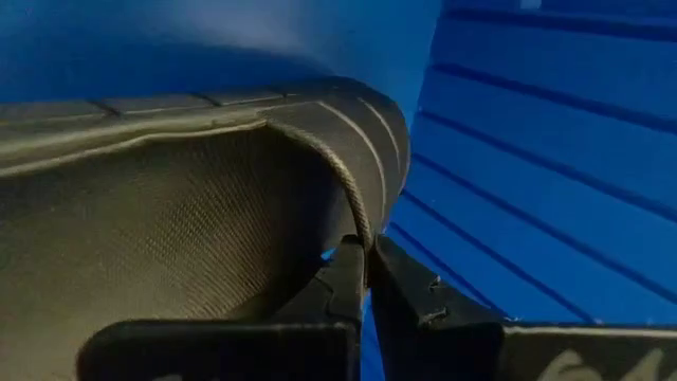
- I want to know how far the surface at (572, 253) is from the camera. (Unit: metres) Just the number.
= 0.169
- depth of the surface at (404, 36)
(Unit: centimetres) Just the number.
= 20.2
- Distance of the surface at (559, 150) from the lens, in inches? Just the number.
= 6.7
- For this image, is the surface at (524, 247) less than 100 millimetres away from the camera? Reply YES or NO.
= NO.
